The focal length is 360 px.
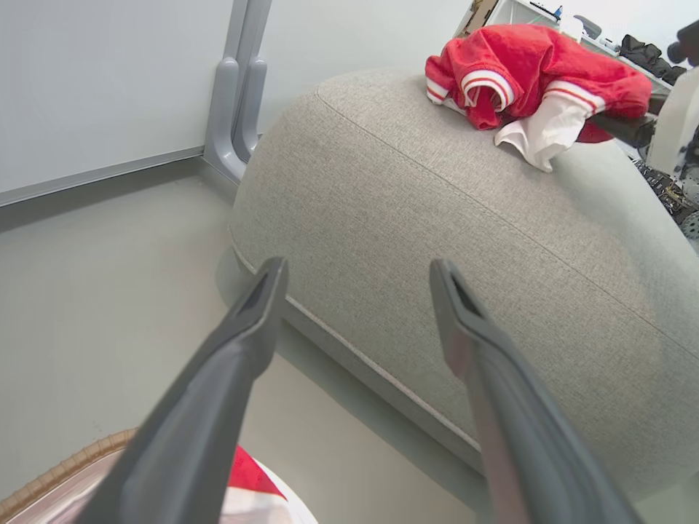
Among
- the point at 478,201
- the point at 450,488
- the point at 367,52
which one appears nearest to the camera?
the point at 478,201

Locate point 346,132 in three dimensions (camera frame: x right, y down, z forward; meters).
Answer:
(-0.003, -0.123, 0.332)

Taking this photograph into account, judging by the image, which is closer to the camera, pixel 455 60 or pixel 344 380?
pixel 455 60

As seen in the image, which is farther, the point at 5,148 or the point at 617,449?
the point at 5,148

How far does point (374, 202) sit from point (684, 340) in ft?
0.941

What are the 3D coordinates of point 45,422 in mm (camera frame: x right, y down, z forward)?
(-296, 157, 336)

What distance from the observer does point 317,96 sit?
0.356m

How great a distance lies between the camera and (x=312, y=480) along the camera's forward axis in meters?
0.406

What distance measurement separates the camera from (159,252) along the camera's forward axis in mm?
523

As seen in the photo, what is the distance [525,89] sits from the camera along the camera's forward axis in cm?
33.8

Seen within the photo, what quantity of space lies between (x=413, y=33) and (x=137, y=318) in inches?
40.03

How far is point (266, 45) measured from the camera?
58.9cm

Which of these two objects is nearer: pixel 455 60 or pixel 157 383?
pixel 455 60

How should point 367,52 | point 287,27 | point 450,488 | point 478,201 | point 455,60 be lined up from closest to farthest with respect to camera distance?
point 478,201 < point 455,60 < point 450,488 < point 287,27 < point 367,52

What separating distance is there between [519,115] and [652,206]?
240 mm

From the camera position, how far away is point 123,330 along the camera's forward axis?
428 millimetres

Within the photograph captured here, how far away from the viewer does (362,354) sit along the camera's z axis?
16.03 inches

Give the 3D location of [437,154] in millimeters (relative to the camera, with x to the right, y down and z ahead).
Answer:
(82, -99, 324)

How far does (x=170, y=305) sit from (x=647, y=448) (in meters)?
0.540

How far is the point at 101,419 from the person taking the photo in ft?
1.179

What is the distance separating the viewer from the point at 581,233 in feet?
1.027

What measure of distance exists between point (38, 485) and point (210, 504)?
234 millimetres

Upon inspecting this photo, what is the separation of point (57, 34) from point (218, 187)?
348mm
